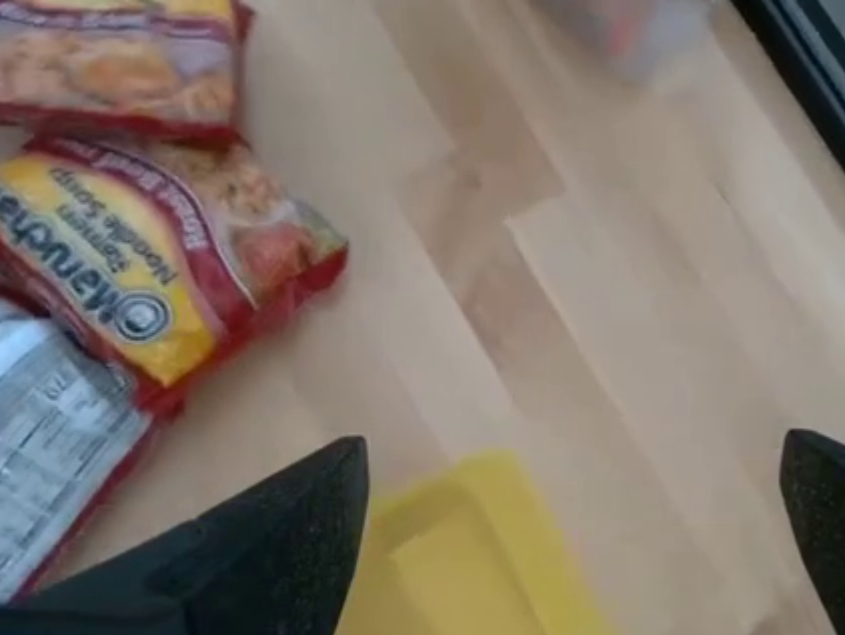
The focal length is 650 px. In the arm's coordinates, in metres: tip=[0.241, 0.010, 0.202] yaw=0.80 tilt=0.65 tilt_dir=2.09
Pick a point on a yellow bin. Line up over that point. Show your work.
Yellow bin: at (475, 581)
Where the gripper would land: (438, 509)
Error right in the picture ≈ 0.019 m
Error up in the picture ≈ -0.034 m
Picture right, in the arm's axes = (cos(yaw), sin(yaw)) = (cos(0.80), sin(0.80)) = (0.697, 0.717)
Picture up, in the arm's axes = (-sin(yaw), cos(yaw)) = (-0.717, 0.697)
Move = error right × picture right + error up × picture up = 0.019 × (0.697, 0.717) + (-0.034) × (-0.717, 0.697) = (0.038, -0.010) m
Target = tip + move = (0.241, 0.010) + (0.038, -0.010) = (0.279, 0.000) m
Distance to move = √(0.038² + (-0.010)²) = 0.039 m
Lined up before moving (within 0.02 m)? 0.039 ≥ 0.02, so no
